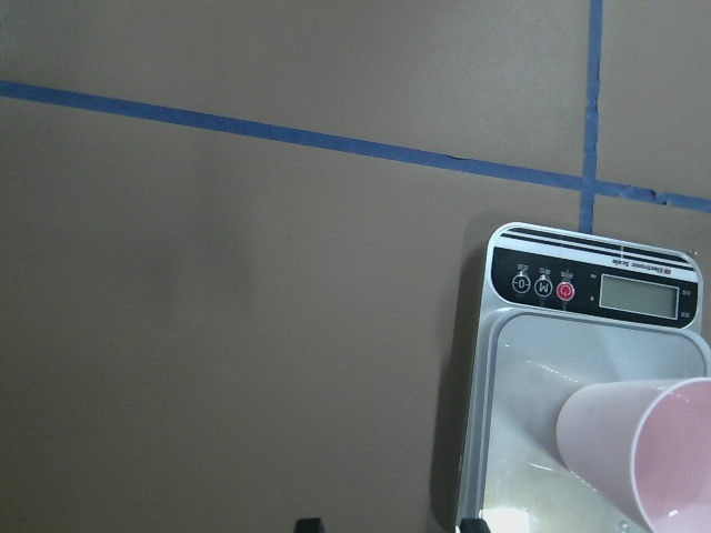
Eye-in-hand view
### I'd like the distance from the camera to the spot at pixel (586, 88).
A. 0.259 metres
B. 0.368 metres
B

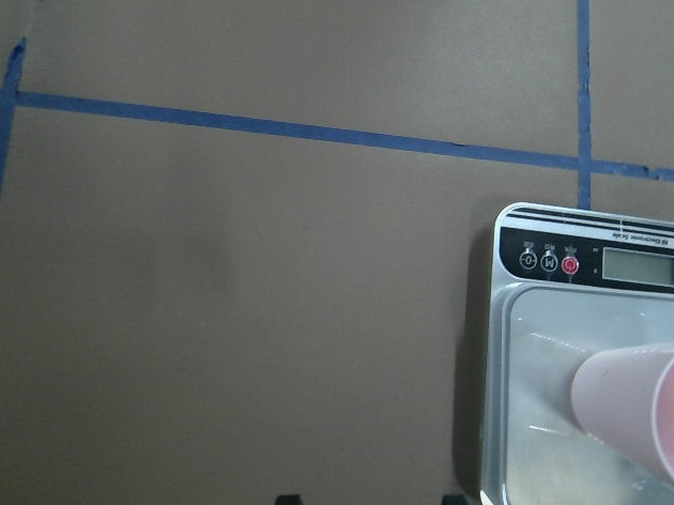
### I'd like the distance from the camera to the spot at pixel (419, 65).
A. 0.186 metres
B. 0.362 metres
B

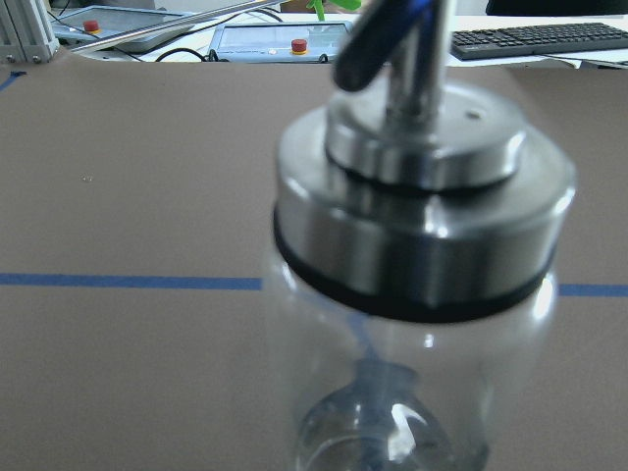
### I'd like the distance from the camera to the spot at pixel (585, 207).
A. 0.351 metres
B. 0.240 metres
A

